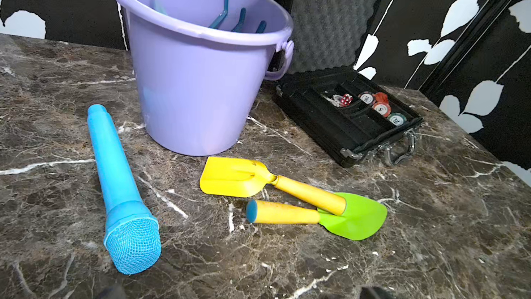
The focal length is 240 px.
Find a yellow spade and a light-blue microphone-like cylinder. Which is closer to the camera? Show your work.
Yellow spade: at (231, 177), depth ≈ 31.7 cm
Light-blue microphone-like cylinder: at (132, 239), depth ≈ 21.3 cm
Comparison: 21.3 < 31.7
Closer to the camera: light-blue microphone-like cylinder
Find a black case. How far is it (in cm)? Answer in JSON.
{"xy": [352, 132], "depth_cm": 46.7}
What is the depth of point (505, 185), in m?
0.510
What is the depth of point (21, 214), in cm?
24.7
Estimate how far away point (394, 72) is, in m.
0.749
